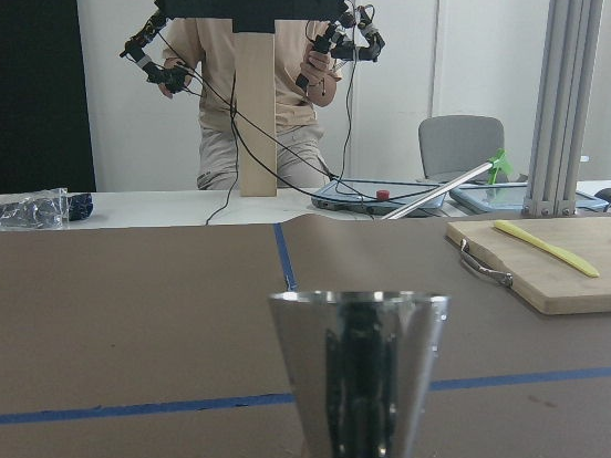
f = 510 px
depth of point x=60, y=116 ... 230.9 centimeters
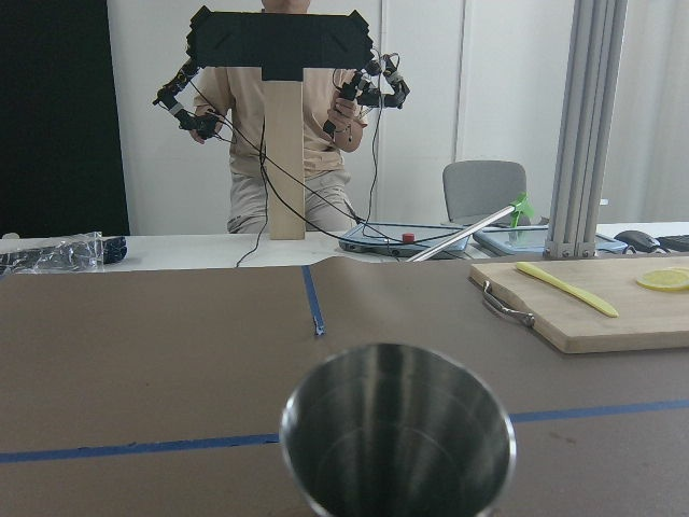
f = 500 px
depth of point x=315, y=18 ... 118.1 centimeters
